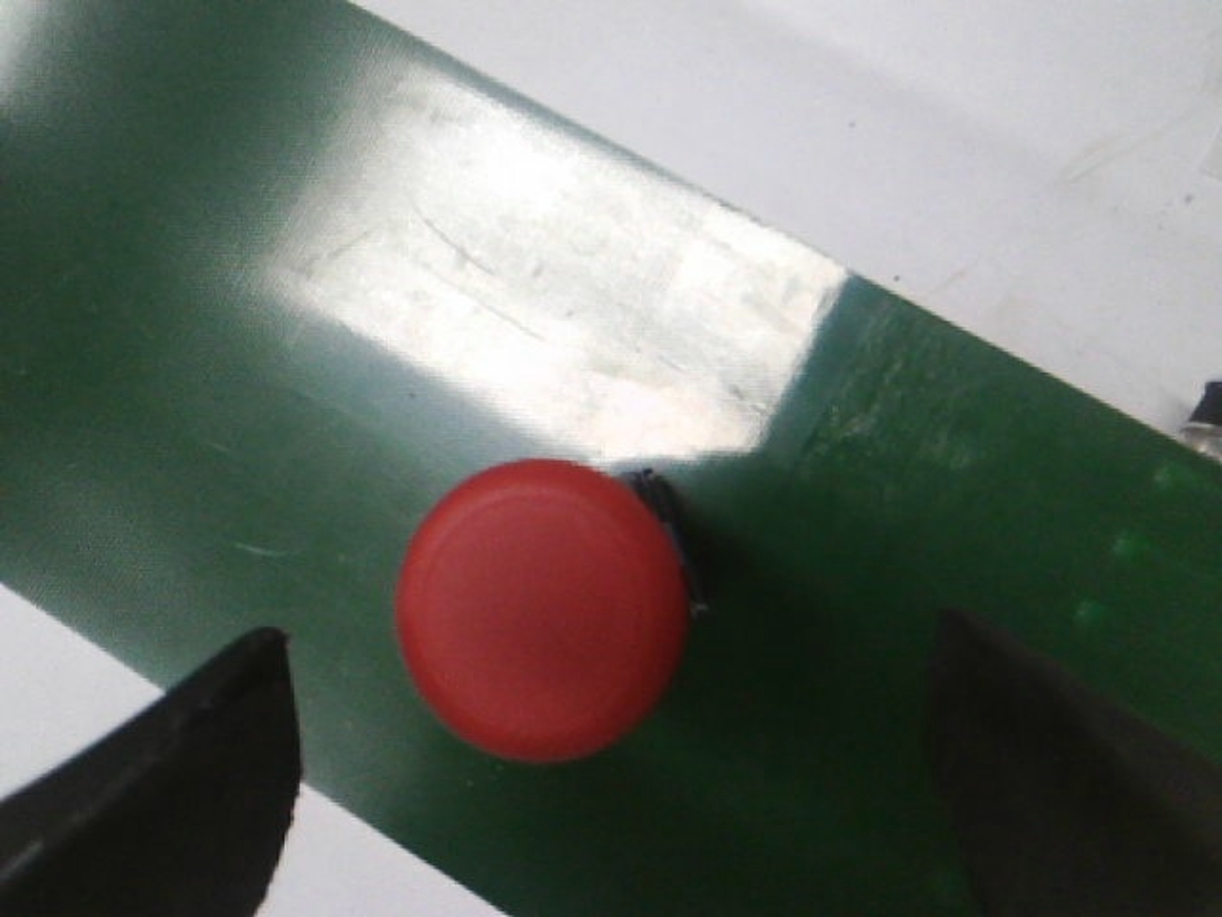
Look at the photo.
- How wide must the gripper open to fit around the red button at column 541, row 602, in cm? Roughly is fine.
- 4 centimetres
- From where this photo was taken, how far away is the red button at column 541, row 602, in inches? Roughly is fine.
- 5 inches
